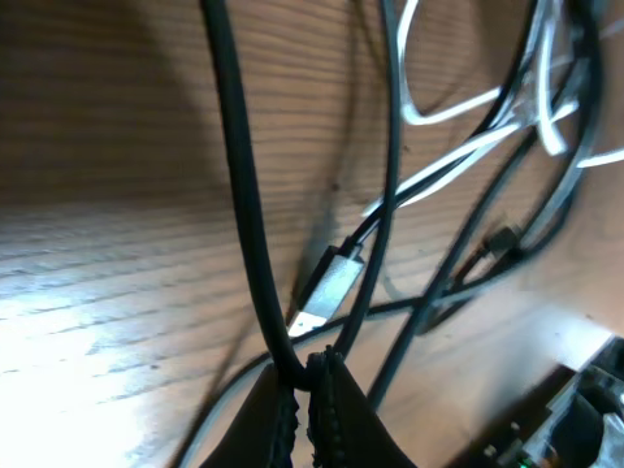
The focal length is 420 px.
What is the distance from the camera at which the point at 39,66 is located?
89 mm

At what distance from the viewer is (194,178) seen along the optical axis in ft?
0.40

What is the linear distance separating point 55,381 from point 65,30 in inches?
3.47

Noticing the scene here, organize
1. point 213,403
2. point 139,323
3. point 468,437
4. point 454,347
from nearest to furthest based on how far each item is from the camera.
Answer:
point 139,323 → point 213,403 → point 454,347 → point 468,437

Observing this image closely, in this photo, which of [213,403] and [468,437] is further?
[468,437]

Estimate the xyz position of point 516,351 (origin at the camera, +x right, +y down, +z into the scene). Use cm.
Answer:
(18.6, 10.7, 38.5)

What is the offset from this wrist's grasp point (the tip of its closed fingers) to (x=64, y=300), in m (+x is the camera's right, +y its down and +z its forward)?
(-0.061, -0.017, 0.012)

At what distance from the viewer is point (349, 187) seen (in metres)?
0.17

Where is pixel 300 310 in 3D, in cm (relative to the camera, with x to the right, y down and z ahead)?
(-0.4, 3.0, 16.7)

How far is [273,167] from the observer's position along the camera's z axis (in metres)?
0.14

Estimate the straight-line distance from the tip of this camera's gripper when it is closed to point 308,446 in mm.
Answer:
123

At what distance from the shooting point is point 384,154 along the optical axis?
6.82 inches

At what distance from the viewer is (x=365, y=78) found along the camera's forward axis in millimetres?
153

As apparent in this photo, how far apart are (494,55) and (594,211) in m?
0.28

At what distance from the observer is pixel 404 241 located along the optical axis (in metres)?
0.20

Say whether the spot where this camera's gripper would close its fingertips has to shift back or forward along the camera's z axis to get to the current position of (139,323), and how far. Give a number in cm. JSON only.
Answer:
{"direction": "forward", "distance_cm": 2.8}

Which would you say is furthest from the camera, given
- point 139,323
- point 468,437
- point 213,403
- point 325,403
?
point 468,437

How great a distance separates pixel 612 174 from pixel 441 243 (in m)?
0.30

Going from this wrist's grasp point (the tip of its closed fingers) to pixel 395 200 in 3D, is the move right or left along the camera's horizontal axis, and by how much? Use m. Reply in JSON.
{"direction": "right", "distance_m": 0.038}

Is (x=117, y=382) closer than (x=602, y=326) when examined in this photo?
Yes

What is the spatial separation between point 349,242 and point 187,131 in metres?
0.08

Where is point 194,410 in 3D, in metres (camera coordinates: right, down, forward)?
(-0.042, 0.062, 0.148)

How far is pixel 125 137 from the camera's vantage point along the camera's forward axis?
4.12 inches

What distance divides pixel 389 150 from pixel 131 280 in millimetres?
107

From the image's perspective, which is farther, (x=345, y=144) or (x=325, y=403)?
(x=345, y=144)

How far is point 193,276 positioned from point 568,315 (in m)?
0.48

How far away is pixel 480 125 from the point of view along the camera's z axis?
0.22 m
